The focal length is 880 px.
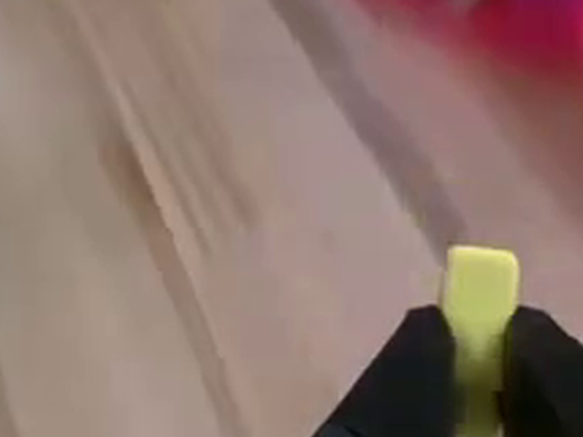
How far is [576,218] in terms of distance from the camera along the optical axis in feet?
0.92

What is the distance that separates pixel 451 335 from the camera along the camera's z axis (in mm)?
97

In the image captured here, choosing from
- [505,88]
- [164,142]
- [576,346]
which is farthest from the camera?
[164,142]

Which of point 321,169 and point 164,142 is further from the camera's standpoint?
point 164,142

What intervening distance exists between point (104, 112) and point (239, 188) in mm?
99

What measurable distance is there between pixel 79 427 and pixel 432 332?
0.942 feet

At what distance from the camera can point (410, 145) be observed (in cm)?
32.6

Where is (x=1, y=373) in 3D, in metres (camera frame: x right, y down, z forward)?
(-0.121, 0.065, 0.391)

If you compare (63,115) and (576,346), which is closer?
(576,346)

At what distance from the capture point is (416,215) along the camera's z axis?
31.3 cm

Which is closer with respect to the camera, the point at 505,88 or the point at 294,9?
the point at 505,88

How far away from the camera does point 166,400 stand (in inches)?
13.38

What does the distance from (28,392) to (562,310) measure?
0.737 feet

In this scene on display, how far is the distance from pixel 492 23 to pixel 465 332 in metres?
0.25

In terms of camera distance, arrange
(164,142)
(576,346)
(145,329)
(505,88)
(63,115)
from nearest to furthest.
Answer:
(576,346) → (505,88) → (145,329) → (164,142) → (63,115)

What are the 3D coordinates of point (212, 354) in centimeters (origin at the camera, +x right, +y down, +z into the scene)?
(-2.8, 5.1, 33.6)

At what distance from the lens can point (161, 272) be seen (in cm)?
36.5

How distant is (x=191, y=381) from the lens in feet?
1.11

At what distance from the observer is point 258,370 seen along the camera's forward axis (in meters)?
0.32

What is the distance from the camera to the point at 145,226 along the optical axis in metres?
0.38

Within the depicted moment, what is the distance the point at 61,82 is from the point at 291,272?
185 millimetres

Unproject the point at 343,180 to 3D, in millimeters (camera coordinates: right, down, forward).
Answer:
(21, -15, 336)
